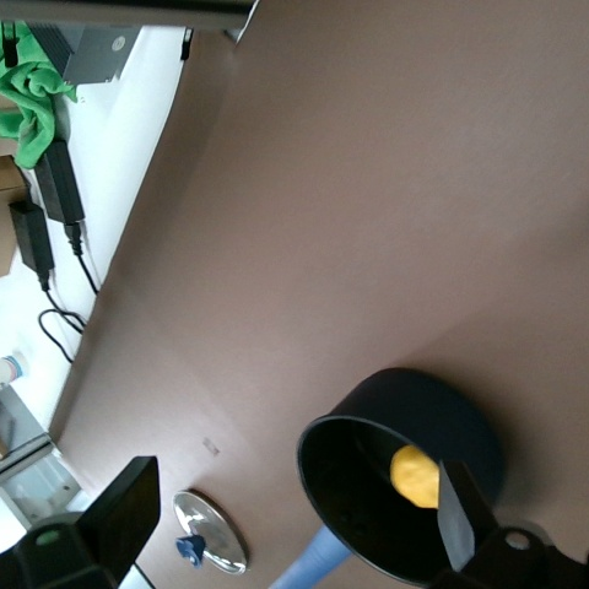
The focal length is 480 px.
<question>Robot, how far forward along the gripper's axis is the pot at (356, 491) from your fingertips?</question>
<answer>0.285 meters</answer>
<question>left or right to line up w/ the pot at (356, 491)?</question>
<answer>right</answer>
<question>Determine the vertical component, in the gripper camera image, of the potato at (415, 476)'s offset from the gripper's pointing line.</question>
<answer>0.128 meters down</answer>
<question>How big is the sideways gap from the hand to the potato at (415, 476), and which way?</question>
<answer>0.084 meters to the right</answer>
